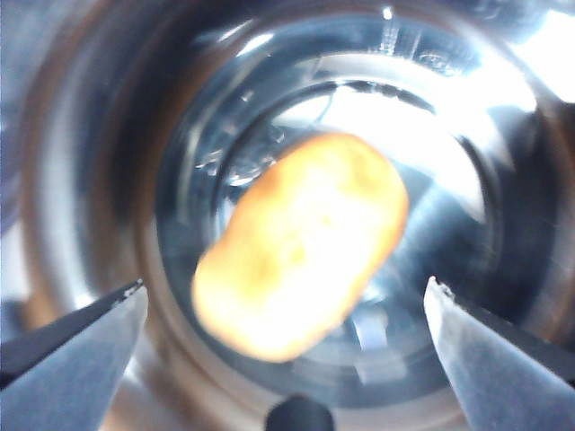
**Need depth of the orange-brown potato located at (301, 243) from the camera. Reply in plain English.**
The orange-brown potato located at (301, 243) sits about 12.8 centimetres away.

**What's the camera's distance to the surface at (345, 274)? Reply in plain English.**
13.0 centimetres or so.

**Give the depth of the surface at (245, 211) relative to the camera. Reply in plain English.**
It's about 14.0 centimetres away.

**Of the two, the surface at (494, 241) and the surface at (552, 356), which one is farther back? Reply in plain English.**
The more distant is the surface at (494, 241).

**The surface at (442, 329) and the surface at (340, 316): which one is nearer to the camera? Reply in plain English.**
The surface at (442, 329) is in front.

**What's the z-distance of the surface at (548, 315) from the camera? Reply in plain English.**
Around 15.8 centimetres.

